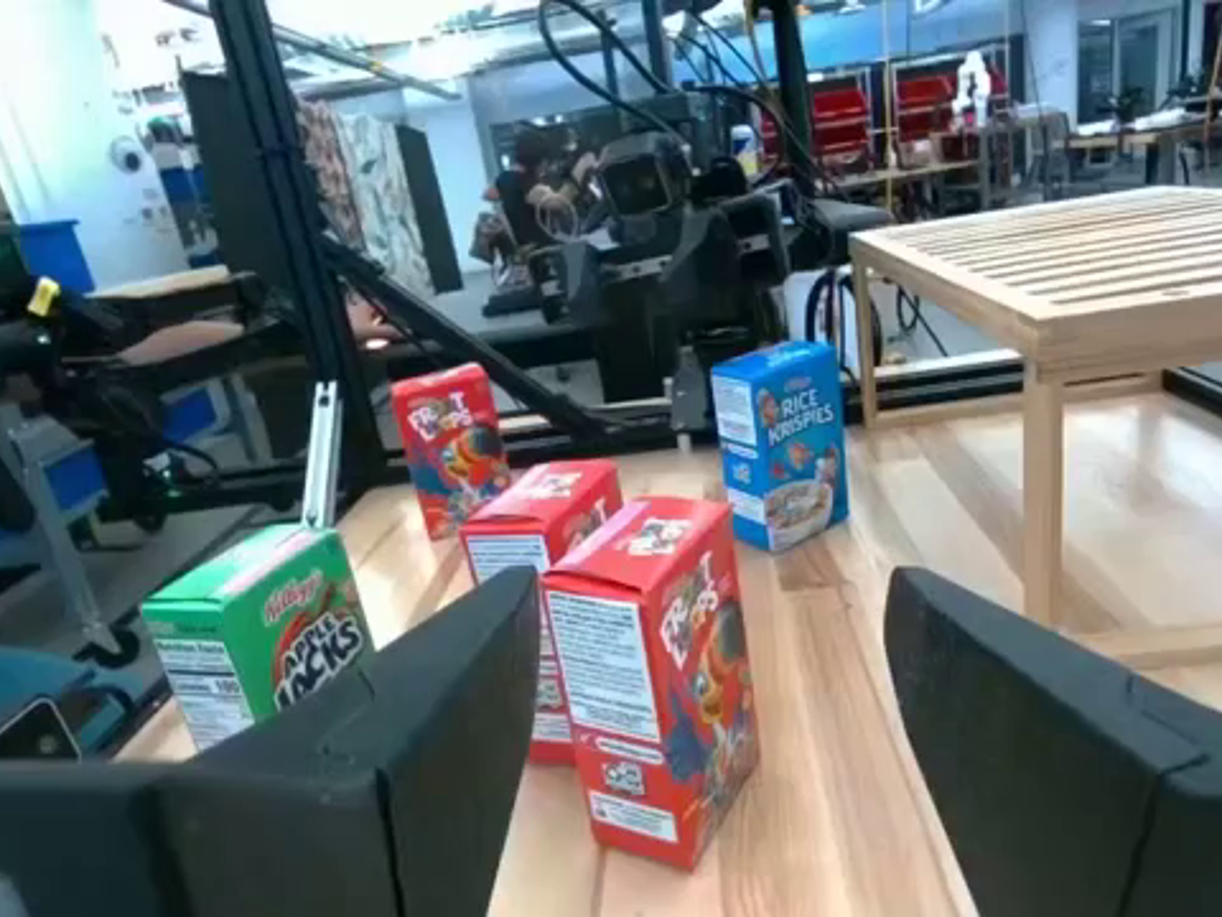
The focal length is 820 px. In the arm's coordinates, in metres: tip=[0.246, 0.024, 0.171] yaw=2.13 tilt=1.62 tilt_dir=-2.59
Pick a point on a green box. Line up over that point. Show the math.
Green box: pixel (255, 622)
Going straight down, the gripper lands: below the picture
Error right in the picture ≈ -0.180 m
Error up in the picture ≈ 0.193 m
Picture right, in the arm's axes = (cos(yaw), sin(yaw)) = (cos(2.13), sin(2.13)) = (-0.531, 0.848)
Picture up, in the arm's axes = (-sin(yaw), cos(yaw)) = (-0.848, -0.531)
Move = error right × picture right + error up × picture up = -0.180 × (-0.531, 0.848) + 0.193 × (-0.848, -0.531) = (-0.068, -0.255) m
Goal = tip + move = (0.246, 0.024) + (-0.068, -0.255) = (0.178, -0.231) m
Length of the move = √((-0.068)² + (-0.255)²) = 0.264 m
Lined up before the move (within 0.02 m)? 0.264 ≥ 0.02, so no
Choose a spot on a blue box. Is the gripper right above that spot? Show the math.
Blue box: pixel (775, 385)
Going straight down, the gripper lands: below the picture
Error right in the picture ≈ 0.063 m
Error up in the picture ≈ 0.408 m
Picture right, in the arm's axes = (cos(yaw), sin(yaw)) = (cos(2.13), sin(2.13)) = (-0.531, 0.848)
Picture up, in the arm's axes = (-sin(yaw), cos(yaw)) = (-0.848, -0.531)
Move = error right × picture right + error up × picture up = 0.063 × (-0.531, 0.848) + 0.408 × (-0.848, -0.531) = (-0.379, -0.163) m
Goal = tip + move = (0.246, 0.024) + (-0.379, -0.163) = (-0.133, -0.139) m
Length of the move = √((-0.379)² + (-0.163)²) = 0.413 m
Lined up (within 0.02 m)? 0.413 ≥ 0.02, so no
